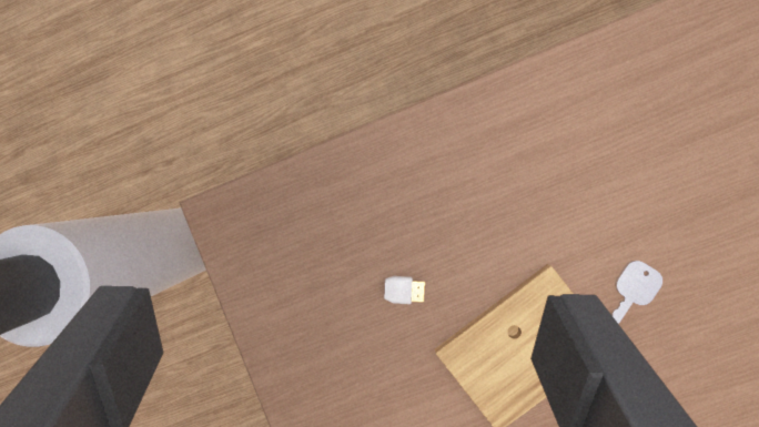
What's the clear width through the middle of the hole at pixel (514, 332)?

10 mm.

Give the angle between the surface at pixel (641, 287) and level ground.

0 deg.

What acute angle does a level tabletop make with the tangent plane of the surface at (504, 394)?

0 deg.

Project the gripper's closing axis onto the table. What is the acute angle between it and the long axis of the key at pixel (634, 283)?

59 deg.

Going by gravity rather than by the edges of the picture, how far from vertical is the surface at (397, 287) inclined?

89 deg.

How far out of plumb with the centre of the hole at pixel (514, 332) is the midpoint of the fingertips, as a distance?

126 mm.

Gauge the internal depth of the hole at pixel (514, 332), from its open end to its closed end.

8 mm.

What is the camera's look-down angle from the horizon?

87 deg.

